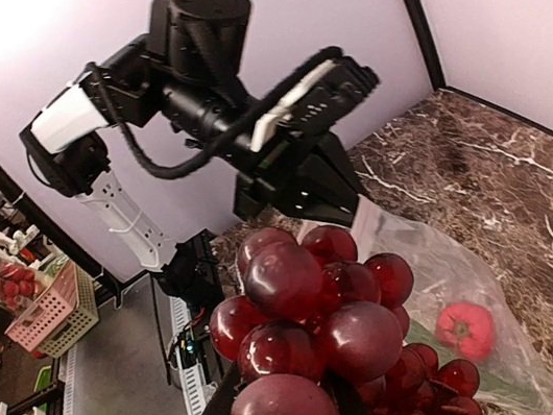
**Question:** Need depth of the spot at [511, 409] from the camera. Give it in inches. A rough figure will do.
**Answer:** That's 12 in.

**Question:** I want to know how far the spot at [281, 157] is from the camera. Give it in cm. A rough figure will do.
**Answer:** Its depth is about 24 cm.

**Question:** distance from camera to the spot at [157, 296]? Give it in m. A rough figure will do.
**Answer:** It's roughly 0.78 m from the lens.

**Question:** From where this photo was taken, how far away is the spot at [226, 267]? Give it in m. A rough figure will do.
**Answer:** The spot at [226, 267] sits about 0.74 m away.

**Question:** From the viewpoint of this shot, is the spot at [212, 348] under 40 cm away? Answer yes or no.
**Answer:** No

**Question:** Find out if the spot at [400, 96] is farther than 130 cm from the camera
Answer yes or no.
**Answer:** No

